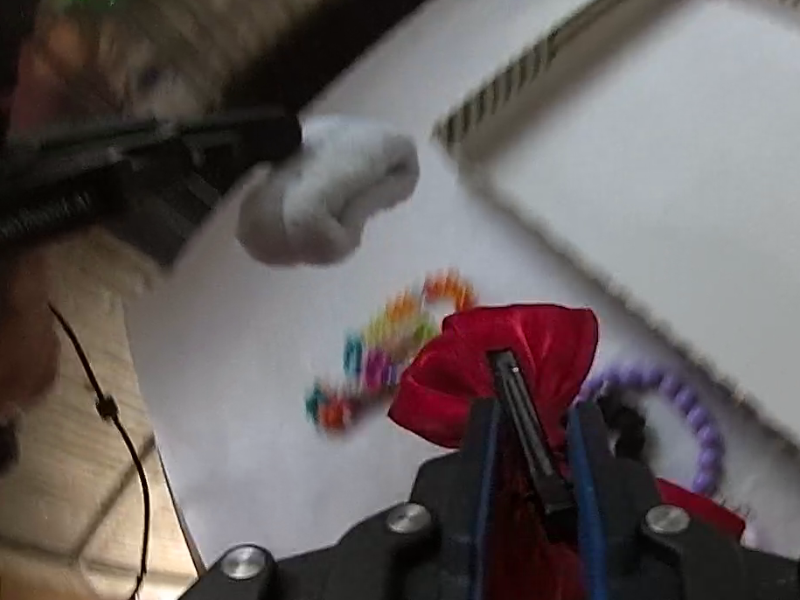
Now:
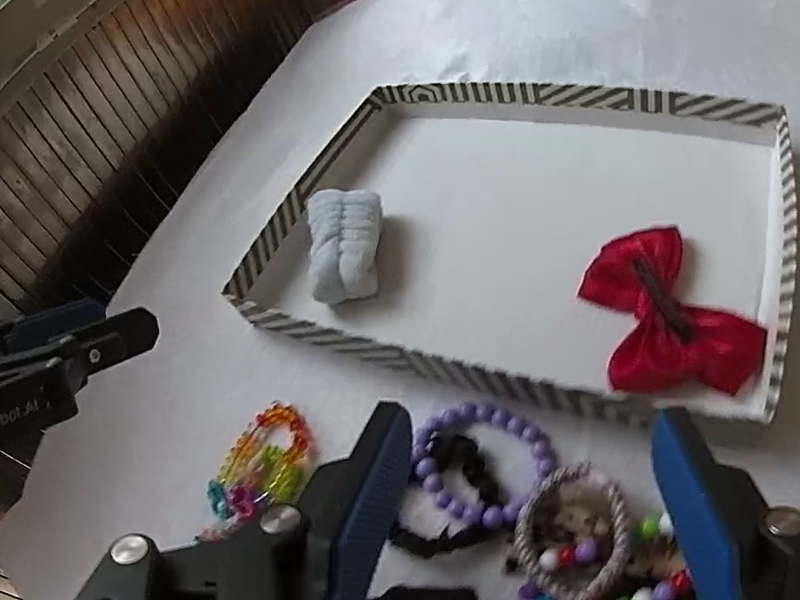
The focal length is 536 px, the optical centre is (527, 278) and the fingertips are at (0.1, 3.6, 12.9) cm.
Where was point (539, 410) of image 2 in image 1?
[729, 413]
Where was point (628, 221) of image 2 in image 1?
out of view
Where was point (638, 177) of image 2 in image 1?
out of view
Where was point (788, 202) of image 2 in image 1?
out of view
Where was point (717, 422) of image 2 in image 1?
out of view
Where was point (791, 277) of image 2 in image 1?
out of view
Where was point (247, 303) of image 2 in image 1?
[457, 150]
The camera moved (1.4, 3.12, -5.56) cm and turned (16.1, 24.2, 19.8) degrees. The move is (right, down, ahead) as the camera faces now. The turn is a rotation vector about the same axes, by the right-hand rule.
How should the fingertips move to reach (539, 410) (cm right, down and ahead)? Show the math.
Match in image 1: (729, 413)
Lens distortion: large, but it mostly cancels out here
Without the rotation = (729, 413) rotated by (-16.1, -24.2, -19.8) degrees = (564, 527)
Disparity in y = 527 − 410 = 117 px
Pixels from centre = 527 − 278 = 249 px
Depth = (focal length × move down − pixels from centre × move ahead) / disparity = (536 × 3.12 − 249 × (-5.56)) / 117 = (1672.32 − (-1384.44)) / 117 = 3056.76 / 117 = 26.1 cm
Right of the camera = (x − centre x) × depth / focal length = (539 − 527) × 26.1 / 536 = 0.6 cm
Down from the camera = (y − centre y) × depth / focal length = (410 − 278) × 26.1 / 536 = 6.4 cm
From the fingertips = (right, down, depth) − fingertips = (0.6, 6.4, 26.1) − (0.1, 3.6, 12.9) = (0.5, 2.8, 13.2) cm
Between the fingers? no
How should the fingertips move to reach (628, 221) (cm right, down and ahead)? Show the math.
Match in image 1: out of view, so can't triangulate
Depth by eye ≈ 33.0 cm
Right of the camera = (x − centre x) × depth / focal length = (628 − 527) × 33.0 / 536 = 6.2 cm
Down from the camera = (y − centre y) × depth / focal length = (221 − 278) × 33.0 / 536 = -3.5 cm
From the fingertips = (right, down, depth) − fingertips = (6.2, -3.5, 33.0) − (0.1, 3.6, 12.9) = (6.1, -7.1, 20.1) cm
Between the fingers? no
